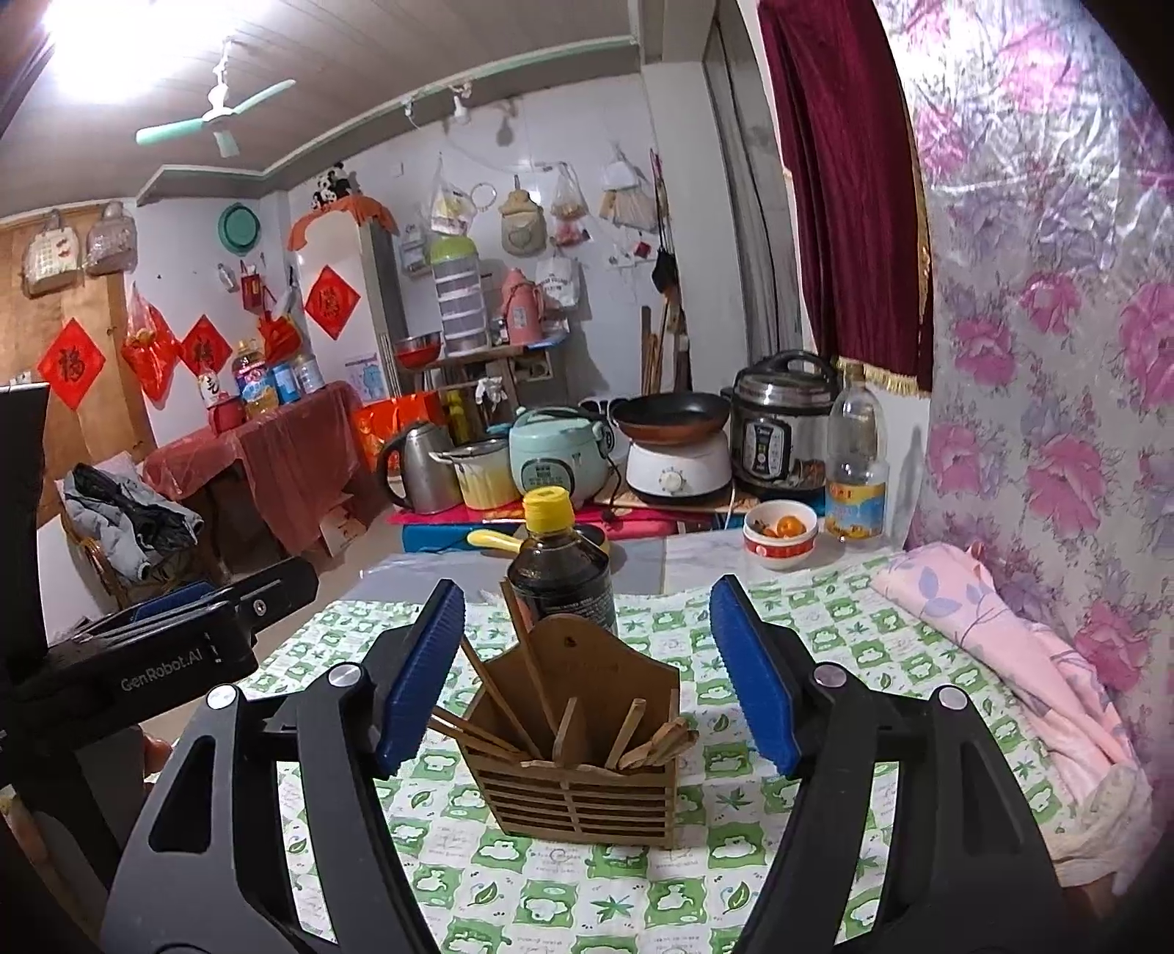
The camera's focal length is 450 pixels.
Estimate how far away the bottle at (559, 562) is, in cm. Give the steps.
Physical span ≈ 7.0 cm
Endpoints: (507, 569), (607, 556)
Apparent span = √((607 − 507)² + (569 − 556)²) = 101 px
Distance from the camera = focal length × physical span ÷ apparent span = 450 × 7.0 ÷ 101 = 31.2 cm
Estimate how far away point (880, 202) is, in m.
0.457
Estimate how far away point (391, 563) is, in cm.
86.8
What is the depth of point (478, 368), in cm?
220.8
